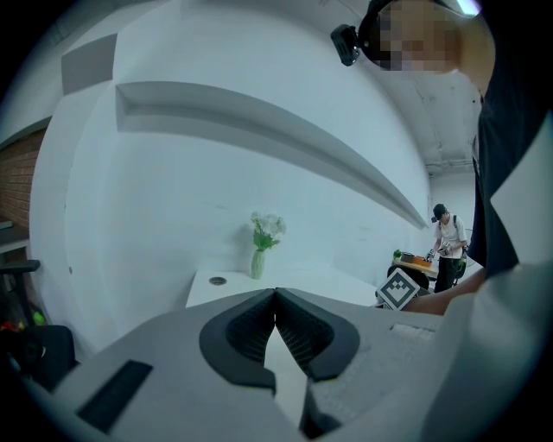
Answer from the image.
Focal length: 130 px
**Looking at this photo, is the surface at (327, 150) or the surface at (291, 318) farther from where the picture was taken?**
In terms of distance to the camera, between the surface at (327, 150) and the surface at (291, 318) the larger belongs to the surface at (327, 150).

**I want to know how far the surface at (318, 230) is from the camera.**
Seen from the camera, the surface at (318, 230) lies at a depth of 775mm.

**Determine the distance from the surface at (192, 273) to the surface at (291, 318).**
Straight-line distance, the surface at (192, 273) to the surface at (291, 318): 595mm.

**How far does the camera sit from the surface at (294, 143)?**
The surface at (294, 143) appears at a camera distance of 673mm.

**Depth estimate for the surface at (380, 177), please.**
The surface at (380, 177) is at a depth of 884mm.

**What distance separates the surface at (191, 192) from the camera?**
From the viewpoint of this photo, the surface at (191, 192) is 488mm away.

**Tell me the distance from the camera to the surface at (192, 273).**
The surface at (192, 273) lies at roughly 504mm from the camera.

